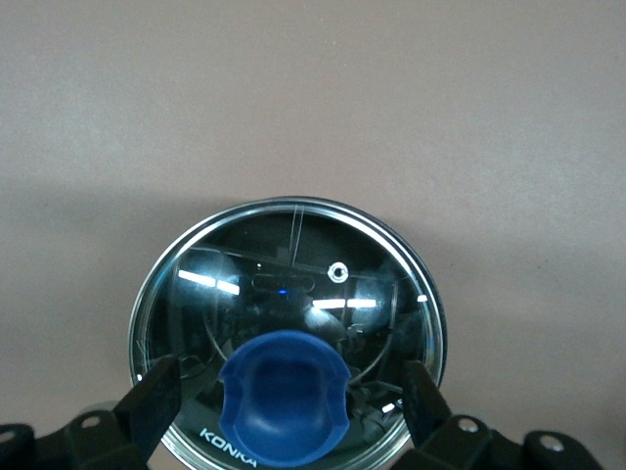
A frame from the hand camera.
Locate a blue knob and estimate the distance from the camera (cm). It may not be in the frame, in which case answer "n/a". <283, 397>, 16.6 cm
